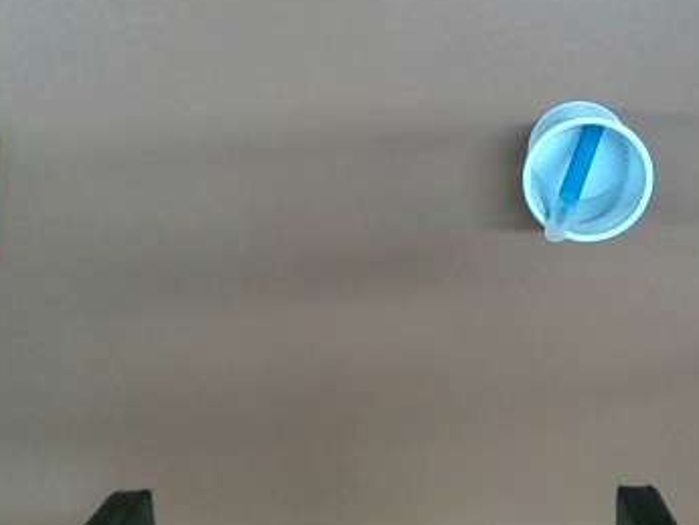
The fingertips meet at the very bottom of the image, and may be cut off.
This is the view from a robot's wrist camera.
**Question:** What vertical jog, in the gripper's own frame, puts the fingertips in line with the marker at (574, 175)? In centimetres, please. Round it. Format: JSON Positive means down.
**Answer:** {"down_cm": -4}

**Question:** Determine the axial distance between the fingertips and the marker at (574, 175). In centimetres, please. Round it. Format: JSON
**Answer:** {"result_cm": 43}

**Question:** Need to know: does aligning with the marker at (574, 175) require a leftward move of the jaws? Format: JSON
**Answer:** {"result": false}

